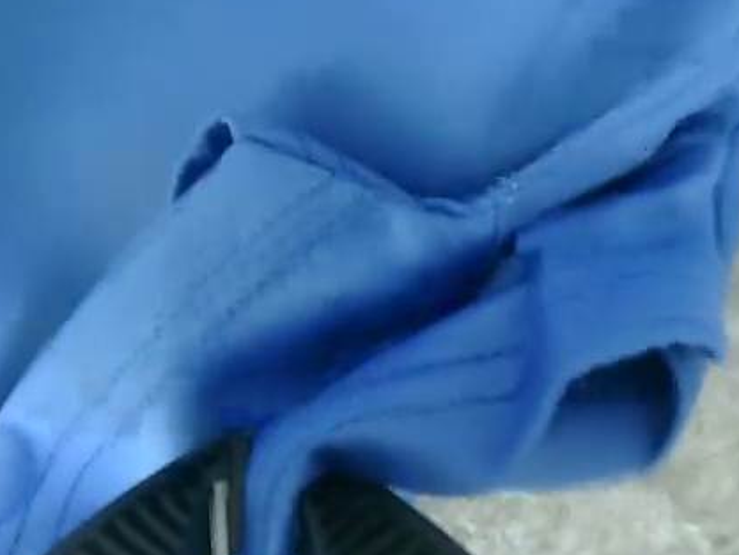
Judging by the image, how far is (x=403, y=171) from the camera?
128 mm

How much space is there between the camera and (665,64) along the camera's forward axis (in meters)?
0.121

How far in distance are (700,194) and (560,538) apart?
82mm

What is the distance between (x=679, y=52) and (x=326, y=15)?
0.051 m

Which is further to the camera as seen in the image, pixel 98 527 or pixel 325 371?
pixel 325 371

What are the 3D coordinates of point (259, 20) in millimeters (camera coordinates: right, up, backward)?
(-17, 39, -124)

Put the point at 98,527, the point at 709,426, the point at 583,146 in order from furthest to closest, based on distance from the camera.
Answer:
the point at 709,426 > the point at 583,146 > the point at 98,527

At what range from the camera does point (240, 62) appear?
124mm

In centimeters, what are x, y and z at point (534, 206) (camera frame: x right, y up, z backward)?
(2.4, 1.0, -12.2)

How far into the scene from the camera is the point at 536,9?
0.404 ft

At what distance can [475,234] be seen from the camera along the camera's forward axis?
0.123m

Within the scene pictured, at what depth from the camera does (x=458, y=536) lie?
0.542ft

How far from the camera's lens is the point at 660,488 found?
163mm

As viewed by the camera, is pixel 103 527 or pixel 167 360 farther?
pixel 167 360

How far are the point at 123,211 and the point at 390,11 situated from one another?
5.2 cm

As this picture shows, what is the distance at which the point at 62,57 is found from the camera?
0.122 meters

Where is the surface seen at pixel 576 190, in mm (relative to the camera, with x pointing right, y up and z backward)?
(30, 13, -122)

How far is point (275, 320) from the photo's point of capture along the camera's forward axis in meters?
0.124

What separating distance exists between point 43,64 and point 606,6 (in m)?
0.085

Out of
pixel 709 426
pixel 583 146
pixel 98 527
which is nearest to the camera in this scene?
pixel 98 527

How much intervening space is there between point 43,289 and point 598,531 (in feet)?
0.388

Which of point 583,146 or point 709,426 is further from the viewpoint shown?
point 709,426
